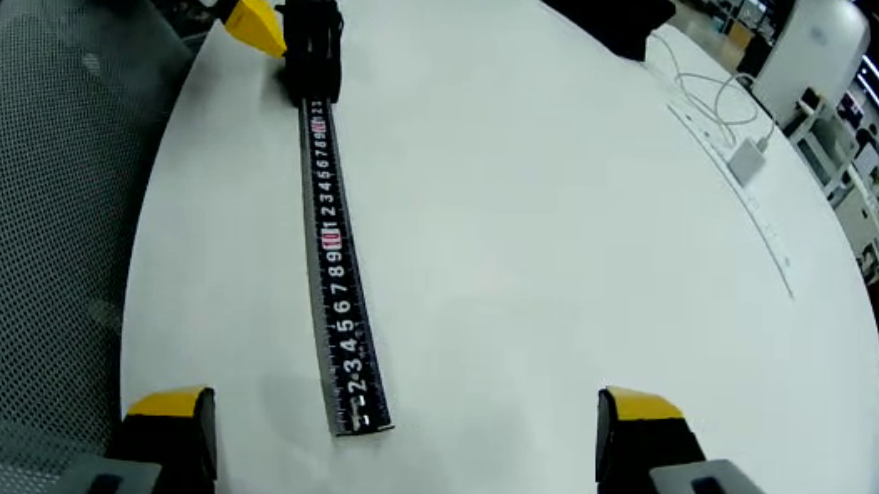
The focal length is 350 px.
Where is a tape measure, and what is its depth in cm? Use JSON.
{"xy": [357, 406], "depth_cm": 13.9}
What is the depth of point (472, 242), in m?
0.21
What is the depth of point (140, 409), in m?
0.08
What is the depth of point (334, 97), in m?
0.27
